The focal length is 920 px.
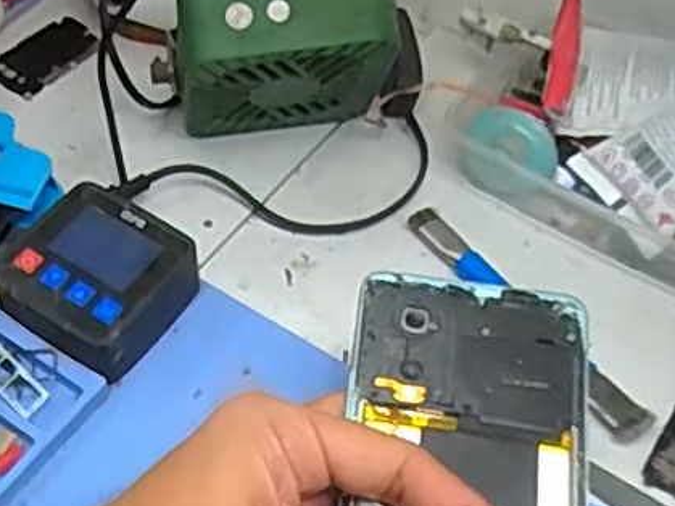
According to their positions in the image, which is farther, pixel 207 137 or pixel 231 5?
pixel 207 137

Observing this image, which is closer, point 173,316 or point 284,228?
point 173,316

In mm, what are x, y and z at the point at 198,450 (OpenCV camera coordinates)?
(-41, 58, 267)

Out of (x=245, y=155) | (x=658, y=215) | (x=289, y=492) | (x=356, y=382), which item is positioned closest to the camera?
(x=289, y=492)

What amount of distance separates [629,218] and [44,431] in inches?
10.85

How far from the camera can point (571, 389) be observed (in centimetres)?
32.2

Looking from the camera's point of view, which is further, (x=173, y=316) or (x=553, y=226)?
(x=553, y=226)

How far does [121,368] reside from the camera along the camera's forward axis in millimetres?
378

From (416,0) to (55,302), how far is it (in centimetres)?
29.5

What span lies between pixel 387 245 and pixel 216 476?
0.218m

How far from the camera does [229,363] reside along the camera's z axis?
39.6cm

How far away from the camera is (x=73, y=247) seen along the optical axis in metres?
0.388

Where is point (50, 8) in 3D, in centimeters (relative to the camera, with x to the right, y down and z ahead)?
(-17.7, -15.1, 56.2)

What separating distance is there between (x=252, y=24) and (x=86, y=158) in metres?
0.122

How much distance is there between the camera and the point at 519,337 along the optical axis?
0.329m

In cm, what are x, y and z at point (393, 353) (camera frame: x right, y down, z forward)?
(1.8, 3.5, 31.9)

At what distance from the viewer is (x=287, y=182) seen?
0.478 meters

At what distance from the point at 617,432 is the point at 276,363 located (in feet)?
0.456

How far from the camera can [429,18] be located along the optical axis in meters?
0.571

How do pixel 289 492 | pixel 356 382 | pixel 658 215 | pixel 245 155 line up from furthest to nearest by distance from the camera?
pixel 245 155 → pixel 658 215 → pixel 356 382 → pixel 289 492

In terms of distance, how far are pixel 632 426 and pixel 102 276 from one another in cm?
22.3

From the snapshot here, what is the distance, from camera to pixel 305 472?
0.887 feet

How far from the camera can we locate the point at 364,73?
0.450 m
